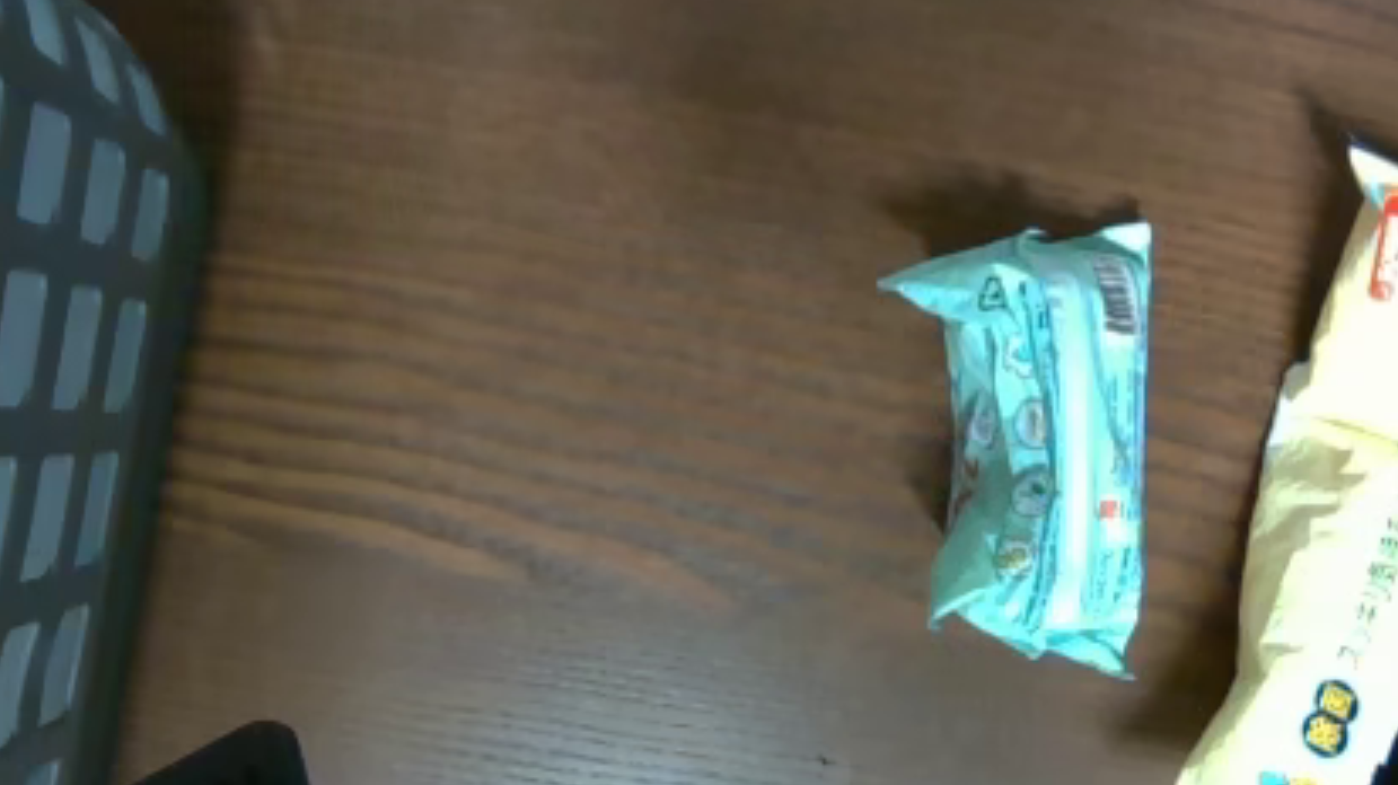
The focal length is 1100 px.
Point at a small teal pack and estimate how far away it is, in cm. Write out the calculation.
Location: (1037, 299)
Endpoints: (1015, 238), (1015, 644)
Span in pixels = 644 - 238 = 406 px
Actual span ≈ 10.6 cm
Depth = focal length * actual span / span in pixels = 1100 * 10.6 / 406 = 28.7 cm
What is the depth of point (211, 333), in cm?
31.0
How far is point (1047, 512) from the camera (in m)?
0.278
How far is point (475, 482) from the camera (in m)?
0.312
